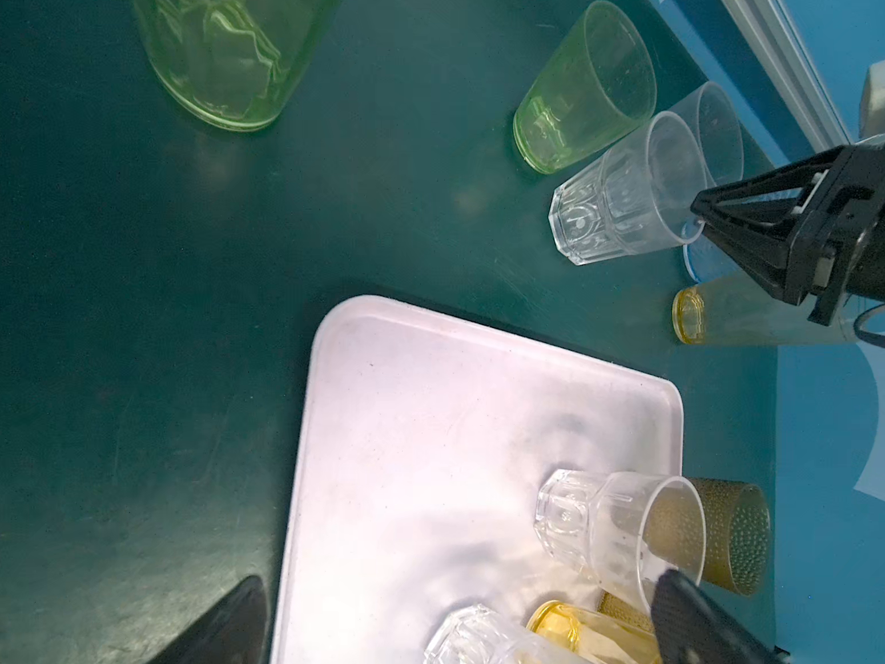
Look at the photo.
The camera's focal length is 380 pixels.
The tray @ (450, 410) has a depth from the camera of 254 millimetres.
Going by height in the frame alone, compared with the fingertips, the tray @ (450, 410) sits higher.
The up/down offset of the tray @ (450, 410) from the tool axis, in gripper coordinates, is 56 millimetres down.
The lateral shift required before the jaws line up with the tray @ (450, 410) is 7 millimetres left.
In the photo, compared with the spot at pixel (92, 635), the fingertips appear higher.
